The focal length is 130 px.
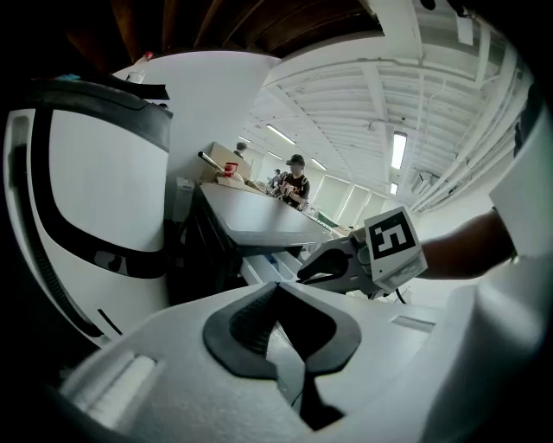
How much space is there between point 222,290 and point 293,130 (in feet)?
14.530

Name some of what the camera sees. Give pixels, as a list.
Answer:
- person (297, 182)

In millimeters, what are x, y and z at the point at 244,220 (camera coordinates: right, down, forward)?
(-90, 4, 361)

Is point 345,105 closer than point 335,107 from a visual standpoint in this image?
Yes

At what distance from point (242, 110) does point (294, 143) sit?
123.60 inches

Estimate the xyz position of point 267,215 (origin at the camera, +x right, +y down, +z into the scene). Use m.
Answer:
(-0.036, -0.015, 0.497)

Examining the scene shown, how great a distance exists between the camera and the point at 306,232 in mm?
491

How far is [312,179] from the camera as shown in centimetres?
605.1

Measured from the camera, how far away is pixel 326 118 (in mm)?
2311

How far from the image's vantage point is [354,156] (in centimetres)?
341.7

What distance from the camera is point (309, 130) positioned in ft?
10.249

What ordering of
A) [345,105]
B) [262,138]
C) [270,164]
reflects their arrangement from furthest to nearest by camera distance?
[270,164]
[262,138]
[345,105]

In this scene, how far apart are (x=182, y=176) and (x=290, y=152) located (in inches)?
182.50

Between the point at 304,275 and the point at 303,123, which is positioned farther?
the point at 303,123

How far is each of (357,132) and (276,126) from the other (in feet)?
8.329

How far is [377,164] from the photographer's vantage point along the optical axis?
10.089ft

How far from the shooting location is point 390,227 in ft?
0.437

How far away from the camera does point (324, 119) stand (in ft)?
7.913
